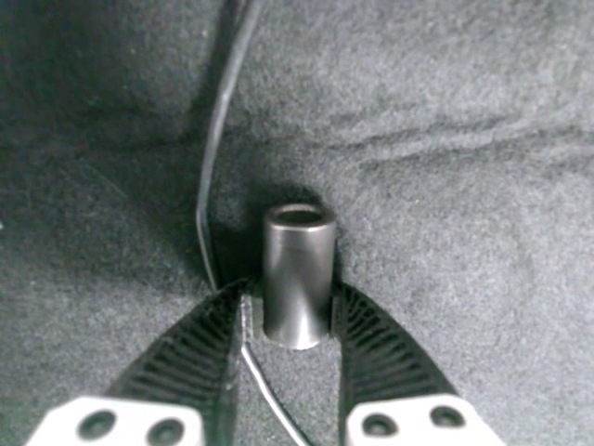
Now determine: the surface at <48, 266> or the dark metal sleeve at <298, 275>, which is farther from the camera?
The surface at <48, 266>
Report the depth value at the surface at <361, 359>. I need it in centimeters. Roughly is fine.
9 cm
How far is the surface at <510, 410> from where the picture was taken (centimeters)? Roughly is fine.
17 cm
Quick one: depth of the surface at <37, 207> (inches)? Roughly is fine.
6 in
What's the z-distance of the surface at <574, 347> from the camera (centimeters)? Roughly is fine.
16 cm
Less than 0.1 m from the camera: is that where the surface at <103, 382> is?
No
